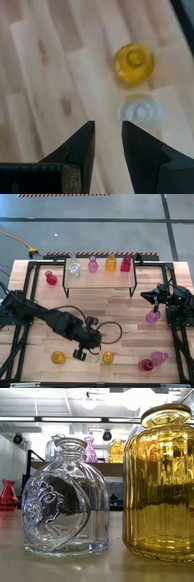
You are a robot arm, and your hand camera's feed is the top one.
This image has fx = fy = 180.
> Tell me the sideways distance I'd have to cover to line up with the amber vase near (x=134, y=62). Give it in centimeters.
5.3cm to the right
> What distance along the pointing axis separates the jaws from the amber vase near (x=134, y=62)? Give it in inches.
7.3in
